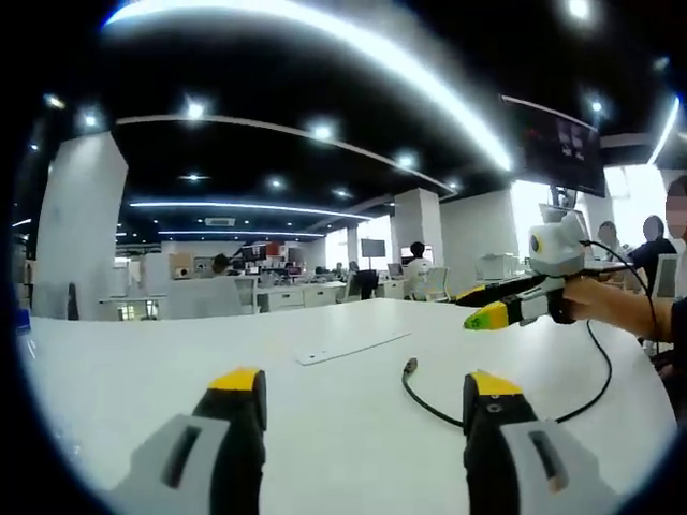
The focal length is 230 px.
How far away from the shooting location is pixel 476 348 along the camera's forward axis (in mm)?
396

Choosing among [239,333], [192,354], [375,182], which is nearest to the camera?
[192,354]

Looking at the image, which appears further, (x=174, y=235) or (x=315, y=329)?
(x=174, y=235)

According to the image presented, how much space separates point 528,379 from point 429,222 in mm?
4498

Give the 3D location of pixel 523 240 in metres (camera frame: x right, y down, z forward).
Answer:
(3.473, -0.504, 3.905)

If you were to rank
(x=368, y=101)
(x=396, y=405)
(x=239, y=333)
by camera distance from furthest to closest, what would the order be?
(x=368, y=101) → (x=239, y=333) → (x=396, y=405)

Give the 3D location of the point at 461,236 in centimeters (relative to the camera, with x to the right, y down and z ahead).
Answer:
(252.9, -70.0, 526.5)

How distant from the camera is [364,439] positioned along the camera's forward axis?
0.177 m

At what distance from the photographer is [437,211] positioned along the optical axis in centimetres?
468.2

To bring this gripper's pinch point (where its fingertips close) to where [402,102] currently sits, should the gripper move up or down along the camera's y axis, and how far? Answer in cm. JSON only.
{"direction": "up", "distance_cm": 203.6}

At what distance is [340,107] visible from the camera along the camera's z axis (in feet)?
7.668

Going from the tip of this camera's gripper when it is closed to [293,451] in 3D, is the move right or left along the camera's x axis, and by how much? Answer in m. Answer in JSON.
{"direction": "left", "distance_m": 0.061}

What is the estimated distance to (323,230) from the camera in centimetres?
624.0

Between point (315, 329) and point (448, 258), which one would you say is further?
point (448, 258)

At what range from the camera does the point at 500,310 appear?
0.688 feet

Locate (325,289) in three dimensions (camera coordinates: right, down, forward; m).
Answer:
(-0.399, 0.287, 2.628)

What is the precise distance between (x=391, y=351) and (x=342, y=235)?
615.4cm

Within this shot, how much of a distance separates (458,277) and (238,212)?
5803mm

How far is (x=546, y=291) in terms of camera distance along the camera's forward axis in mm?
194

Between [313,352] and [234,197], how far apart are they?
17.162ft

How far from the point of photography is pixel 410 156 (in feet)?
11.561

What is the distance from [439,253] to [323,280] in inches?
96.33

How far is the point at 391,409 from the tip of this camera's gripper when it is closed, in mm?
169

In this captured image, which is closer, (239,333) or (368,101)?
(239,333)

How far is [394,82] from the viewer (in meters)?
1.887

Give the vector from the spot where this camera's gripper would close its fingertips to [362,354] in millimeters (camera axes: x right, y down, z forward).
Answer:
(7, 130, 308)

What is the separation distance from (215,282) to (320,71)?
2.232m
